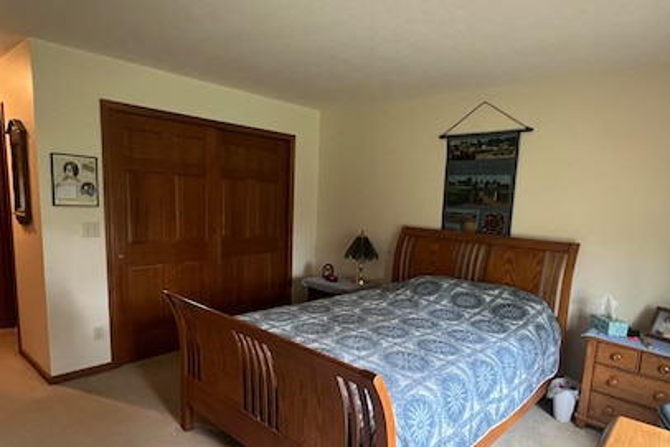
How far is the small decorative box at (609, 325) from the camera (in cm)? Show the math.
Edge pixels: (590, 319), (627, 333)
Actual size ≈ 26.0 cm
Size in the image = √((627 - 590)² + (333 - 319)²) = 40 px
Focal length ≈ 430 px
Distance from the camera = focal length · actual size / size in the image = 430 · 26.0 / 40 = 279.5 cm
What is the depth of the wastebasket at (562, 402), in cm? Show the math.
Edge pixels: (562, 376), (562, 423)
Actual size ≈ 31.3 cm
Size in the image = 423 - 376 = 47 px
Distance from the camera = focal length · actual size / size in the image = 430 · 31.3 / 47 = 286.4 cm
